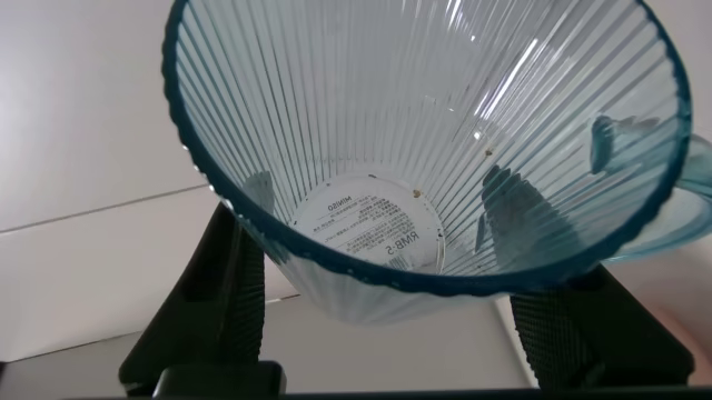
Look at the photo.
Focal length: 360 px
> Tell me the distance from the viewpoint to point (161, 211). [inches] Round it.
17
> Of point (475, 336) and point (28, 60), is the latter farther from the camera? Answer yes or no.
no
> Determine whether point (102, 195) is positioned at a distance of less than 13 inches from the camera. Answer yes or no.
no
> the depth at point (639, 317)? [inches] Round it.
3
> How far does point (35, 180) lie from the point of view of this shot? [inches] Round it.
15
